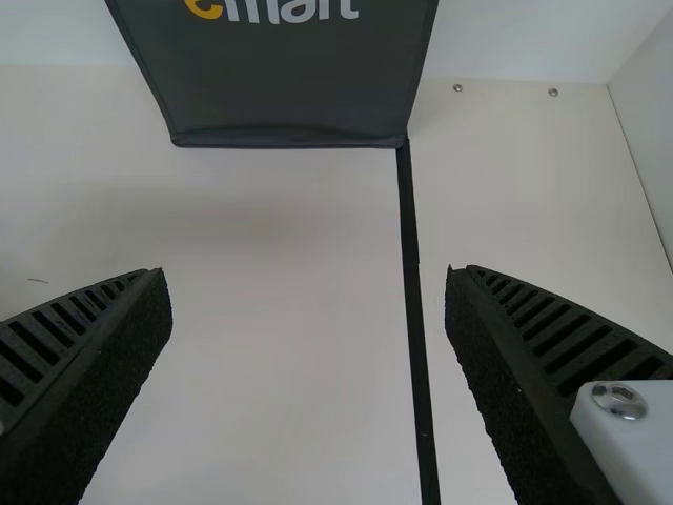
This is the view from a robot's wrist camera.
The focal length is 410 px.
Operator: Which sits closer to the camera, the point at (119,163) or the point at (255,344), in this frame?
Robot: point at (255,344)
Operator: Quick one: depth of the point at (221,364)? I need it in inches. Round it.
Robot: 16
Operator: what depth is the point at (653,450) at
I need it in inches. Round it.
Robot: 2
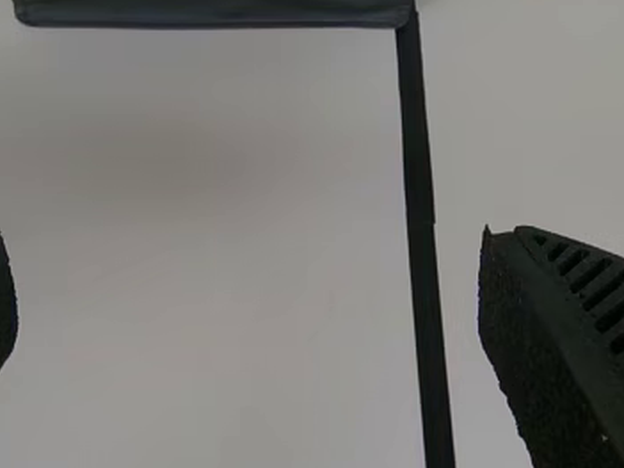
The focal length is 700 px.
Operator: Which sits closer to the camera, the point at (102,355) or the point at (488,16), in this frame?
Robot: point at (102,355)
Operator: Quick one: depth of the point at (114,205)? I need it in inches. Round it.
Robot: 18
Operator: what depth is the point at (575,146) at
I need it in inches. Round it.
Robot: 20
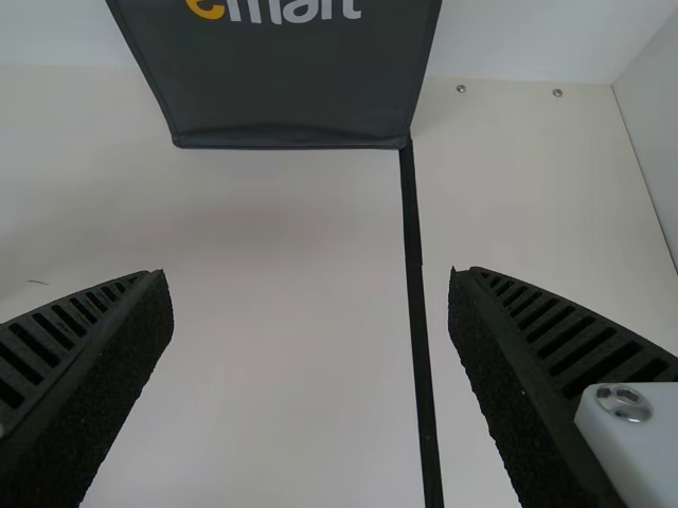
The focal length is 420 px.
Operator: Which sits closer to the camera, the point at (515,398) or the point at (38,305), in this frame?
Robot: point at (515,398)
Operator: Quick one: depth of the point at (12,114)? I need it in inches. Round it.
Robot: 21
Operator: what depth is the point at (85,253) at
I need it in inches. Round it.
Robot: 18
